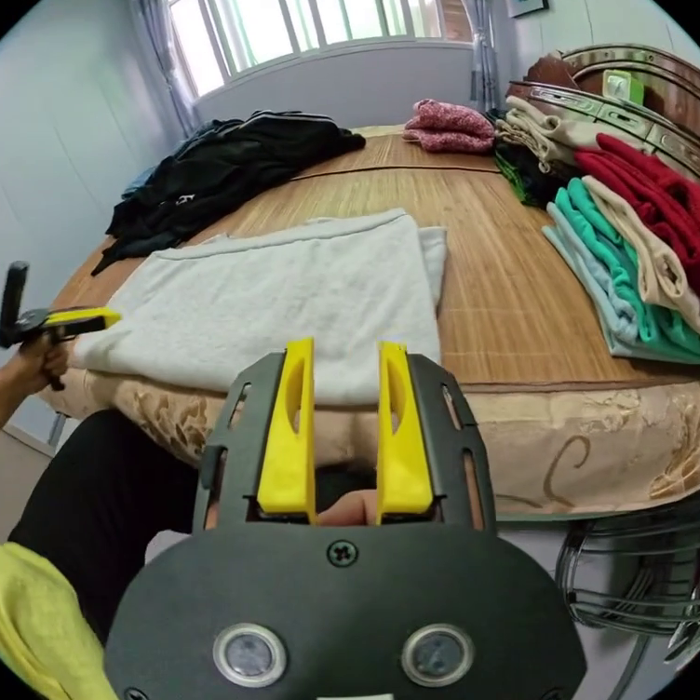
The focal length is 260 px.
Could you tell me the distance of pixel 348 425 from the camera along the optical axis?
26.1cm

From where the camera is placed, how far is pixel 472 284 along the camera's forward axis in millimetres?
351

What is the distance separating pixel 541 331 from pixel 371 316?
0.731 ft

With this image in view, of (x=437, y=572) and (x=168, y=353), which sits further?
(x=168, y=353)

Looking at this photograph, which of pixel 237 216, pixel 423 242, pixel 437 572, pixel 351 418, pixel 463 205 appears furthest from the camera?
pixel 237 216

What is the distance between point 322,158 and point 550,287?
0.96 metres

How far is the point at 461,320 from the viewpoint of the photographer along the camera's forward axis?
1.026ft

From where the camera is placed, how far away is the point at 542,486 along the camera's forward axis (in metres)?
0.23

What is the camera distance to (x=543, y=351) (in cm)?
26.4

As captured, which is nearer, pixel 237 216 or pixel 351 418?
pixel 351 418

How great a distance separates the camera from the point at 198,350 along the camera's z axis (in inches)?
12.43

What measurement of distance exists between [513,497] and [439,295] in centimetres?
26.8

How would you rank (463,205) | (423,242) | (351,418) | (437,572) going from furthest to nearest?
(463,205) > (423,242) > (351,418) > (437,572)

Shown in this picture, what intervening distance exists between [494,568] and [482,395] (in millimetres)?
236

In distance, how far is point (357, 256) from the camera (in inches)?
15.29

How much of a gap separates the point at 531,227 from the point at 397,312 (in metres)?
0.42

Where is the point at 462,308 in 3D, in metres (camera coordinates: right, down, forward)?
(0.150, -0.056, 0.325)

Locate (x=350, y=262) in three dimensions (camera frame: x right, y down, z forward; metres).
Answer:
(0.001, -0.135, 0.384)

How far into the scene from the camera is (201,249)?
0.53 metres

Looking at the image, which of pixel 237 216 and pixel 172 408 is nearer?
pixel 172 408

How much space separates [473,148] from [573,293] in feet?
2.57

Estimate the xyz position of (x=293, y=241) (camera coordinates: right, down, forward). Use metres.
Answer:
(-0.110, -0.212, 0.473)

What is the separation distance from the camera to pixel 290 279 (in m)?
0.38
